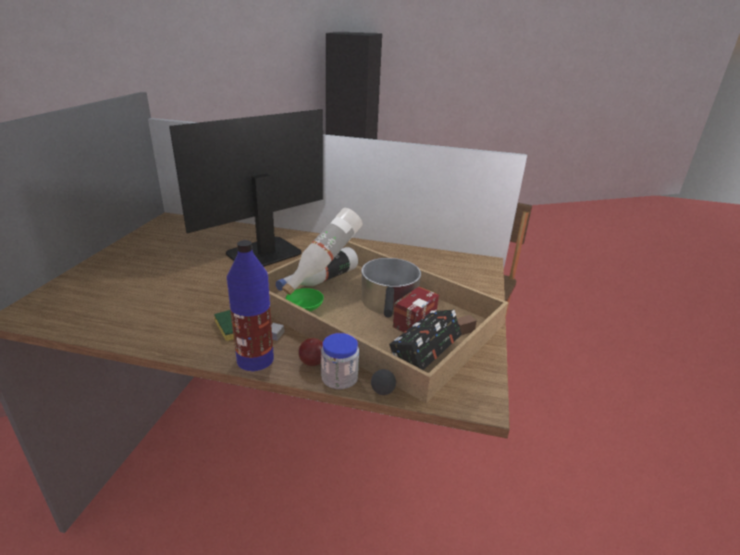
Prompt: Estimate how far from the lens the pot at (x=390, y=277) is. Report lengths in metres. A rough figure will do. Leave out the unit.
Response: 1.5

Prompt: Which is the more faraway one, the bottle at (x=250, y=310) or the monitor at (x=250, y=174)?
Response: monitor

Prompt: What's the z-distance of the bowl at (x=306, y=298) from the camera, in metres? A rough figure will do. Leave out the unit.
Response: 1.4

